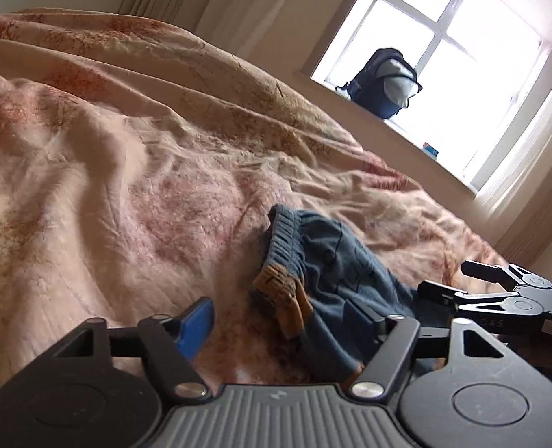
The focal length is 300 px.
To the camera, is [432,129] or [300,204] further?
[432,129]

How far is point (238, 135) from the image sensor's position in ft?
1.187

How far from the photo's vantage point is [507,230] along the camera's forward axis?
1.414 m

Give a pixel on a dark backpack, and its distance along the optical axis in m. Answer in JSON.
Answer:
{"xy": [386, 86], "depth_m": 1.507}

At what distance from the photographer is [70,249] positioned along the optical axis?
135 mm

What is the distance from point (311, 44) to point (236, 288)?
1630 mm

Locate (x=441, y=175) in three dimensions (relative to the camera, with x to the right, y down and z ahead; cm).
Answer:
(95.7, -28.4, 156.4)

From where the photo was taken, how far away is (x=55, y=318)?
0.335 ft

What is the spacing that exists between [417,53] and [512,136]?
3.084ft

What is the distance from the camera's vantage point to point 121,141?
219 millimetres

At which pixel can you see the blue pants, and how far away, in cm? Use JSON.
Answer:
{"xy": [337, 269], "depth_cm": 19.6}

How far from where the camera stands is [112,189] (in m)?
0.181

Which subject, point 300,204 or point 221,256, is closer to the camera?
point 221,256

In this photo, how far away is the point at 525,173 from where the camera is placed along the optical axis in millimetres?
1286

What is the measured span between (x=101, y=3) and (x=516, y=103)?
2959 millimetres

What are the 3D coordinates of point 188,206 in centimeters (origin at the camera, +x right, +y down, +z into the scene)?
(-6.4, -1.3, 21.8)

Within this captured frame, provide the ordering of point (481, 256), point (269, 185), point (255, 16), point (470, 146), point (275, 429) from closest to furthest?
1. point (275, 429)
2. point (269, 185)
3. point (481, 256)
4. point (255, 16)
5. point (470, 146)

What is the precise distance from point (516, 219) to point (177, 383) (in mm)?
1941

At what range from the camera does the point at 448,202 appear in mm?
1598
